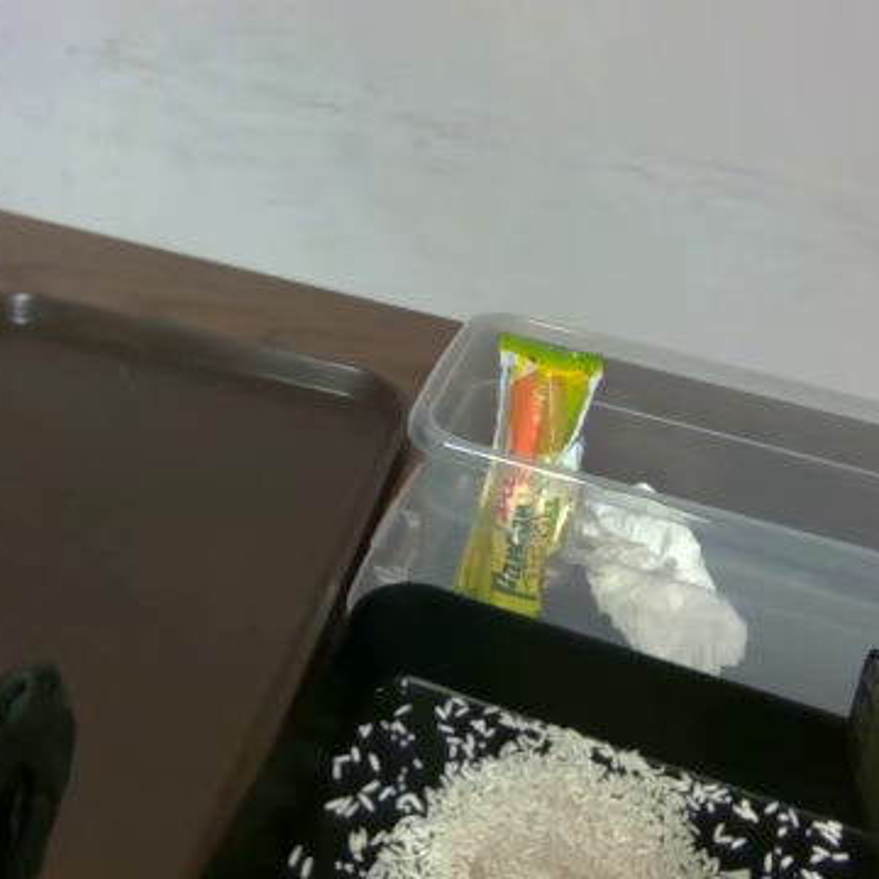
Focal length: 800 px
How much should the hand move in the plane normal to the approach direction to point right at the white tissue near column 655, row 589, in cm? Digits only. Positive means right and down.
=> [8.6, 12.3]
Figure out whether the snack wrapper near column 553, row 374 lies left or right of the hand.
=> right
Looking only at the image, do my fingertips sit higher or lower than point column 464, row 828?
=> higher
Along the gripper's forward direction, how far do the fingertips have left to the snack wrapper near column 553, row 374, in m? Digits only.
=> 0.258
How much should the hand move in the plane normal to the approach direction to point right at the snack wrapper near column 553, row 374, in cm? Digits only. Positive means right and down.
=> [4.6, 4.9]
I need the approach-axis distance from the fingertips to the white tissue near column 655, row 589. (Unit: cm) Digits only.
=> 20.1
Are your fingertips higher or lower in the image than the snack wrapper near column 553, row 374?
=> lower
